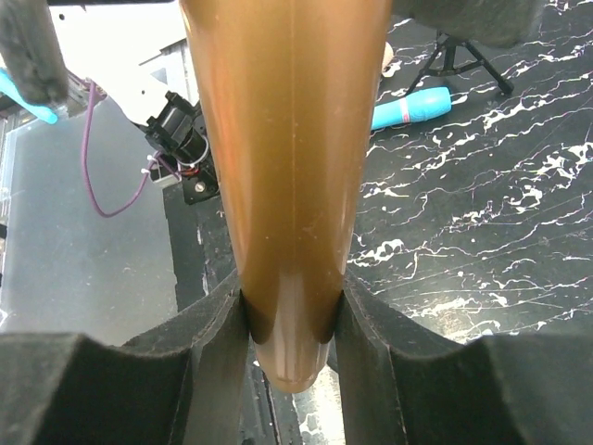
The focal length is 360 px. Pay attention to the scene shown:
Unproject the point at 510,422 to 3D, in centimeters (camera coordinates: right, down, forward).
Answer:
(1.9, 1.8, 3.3)

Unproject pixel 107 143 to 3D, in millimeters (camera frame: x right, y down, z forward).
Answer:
(-397, -174, 757)

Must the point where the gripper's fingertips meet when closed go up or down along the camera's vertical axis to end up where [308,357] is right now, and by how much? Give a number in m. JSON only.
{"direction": "down", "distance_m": 0.024}

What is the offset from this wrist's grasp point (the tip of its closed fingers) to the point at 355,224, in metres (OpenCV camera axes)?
(0.087, -0.022, 0.386)

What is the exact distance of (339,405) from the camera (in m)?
0.455

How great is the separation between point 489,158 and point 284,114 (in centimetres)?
53.2

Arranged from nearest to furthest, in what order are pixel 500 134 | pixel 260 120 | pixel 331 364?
pixel 260 120, pixel 331 364, pixel 500 134

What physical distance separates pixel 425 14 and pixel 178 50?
82.5 cm

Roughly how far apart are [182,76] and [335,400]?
26.91 inches

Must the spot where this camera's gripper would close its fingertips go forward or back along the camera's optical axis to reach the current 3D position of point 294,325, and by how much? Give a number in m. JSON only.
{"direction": "back", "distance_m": 0.043}

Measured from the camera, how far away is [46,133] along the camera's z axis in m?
0.834

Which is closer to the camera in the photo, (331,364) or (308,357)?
(308,357)

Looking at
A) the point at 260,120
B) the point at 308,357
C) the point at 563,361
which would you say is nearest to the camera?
the point at 563,361

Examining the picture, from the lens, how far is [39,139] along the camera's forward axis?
834mm

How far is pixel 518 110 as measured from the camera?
0.523m

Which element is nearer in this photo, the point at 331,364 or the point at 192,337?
the point at 192,337

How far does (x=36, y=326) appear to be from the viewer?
64.2 centimetres

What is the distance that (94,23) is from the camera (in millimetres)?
438

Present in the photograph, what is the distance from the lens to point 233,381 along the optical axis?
0.098 m

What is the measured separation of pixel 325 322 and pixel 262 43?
0.276 feet

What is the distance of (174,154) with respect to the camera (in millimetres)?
619

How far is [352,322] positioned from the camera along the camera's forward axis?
9.6cm

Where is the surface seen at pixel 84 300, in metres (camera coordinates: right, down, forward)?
(-0.371, 0.131, 0.630)

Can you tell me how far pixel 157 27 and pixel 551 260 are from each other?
82.2 centimetres

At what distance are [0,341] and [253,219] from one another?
51 millimetres

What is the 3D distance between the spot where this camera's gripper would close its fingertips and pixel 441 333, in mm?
370

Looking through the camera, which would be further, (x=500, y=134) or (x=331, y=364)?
(x=500, y=134)
